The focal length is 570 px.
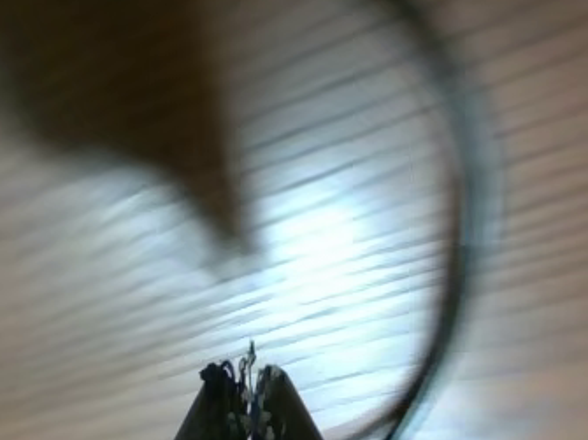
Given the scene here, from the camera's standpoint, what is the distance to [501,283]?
12.3cm

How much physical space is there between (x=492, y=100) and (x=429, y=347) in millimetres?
58

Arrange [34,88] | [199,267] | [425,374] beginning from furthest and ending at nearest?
[425,374] → [199,267] → [34,88]

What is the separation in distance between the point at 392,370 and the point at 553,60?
2.90 inches

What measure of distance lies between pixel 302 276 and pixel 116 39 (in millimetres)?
58

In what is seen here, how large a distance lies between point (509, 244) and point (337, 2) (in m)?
0.060

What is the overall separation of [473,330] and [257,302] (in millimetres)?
49

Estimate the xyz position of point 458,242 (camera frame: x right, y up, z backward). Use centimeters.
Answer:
(3.2, -0.4, -11.6)

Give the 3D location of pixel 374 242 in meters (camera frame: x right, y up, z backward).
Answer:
(0.016, -0.004, -0.114)

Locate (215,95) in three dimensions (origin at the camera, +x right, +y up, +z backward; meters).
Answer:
(-0.013, 0.021, -0.094)

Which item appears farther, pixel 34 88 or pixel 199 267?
pixel 199 267

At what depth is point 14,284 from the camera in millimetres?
109

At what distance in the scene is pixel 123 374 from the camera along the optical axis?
12.6 centimetres

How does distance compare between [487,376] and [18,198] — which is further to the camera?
[487,376]

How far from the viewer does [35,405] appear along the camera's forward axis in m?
0.128

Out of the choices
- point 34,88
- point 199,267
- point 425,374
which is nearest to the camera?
point 34,88

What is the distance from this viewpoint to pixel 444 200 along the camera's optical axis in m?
0.111

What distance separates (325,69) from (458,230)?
0.043m

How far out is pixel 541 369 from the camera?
0.139m

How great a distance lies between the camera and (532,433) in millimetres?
152

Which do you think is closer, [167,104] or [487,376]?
[167,104]

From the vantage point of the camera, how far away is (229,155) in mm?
100

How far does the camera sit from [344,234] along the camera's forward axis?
0.112m
